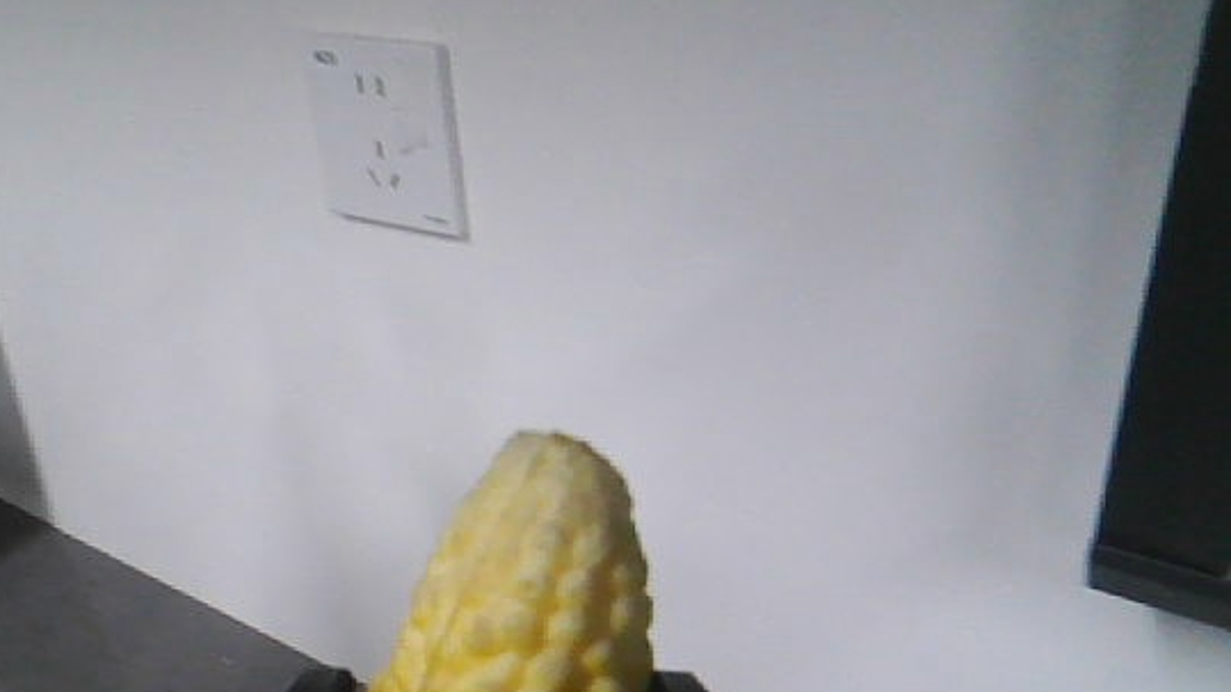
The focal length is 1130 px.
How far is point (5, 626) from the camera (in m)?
0.913
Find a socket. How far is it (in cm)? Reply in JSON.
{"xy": [389, 131], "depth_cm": 54.3}
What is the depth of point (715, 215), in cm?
46.0
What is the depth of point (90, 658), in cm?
87.2
